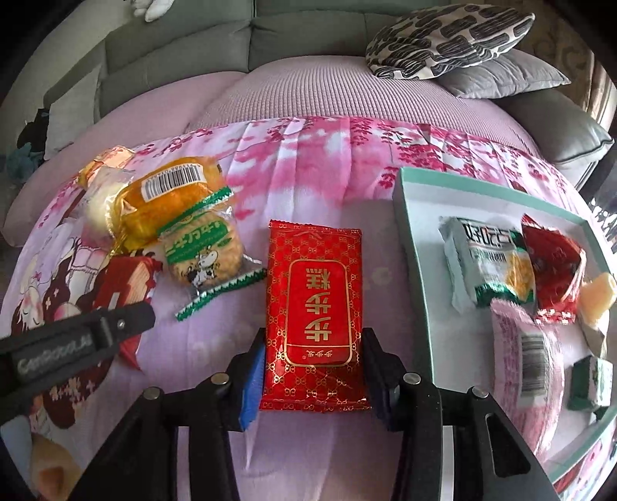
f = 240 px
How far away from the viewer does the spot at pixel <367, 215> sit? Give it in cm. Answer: 16.7
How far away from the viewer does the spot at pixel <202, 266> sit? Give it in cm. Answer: 12.7
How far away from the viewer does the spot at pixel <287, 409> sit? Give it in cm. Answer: 9.8
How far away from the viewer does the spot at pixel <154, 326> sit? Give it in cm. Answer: 12.7
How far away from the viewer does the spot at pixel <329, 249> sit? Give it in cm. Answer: 13.1
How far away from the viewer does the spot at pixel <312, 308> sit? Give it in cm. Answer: 11.3
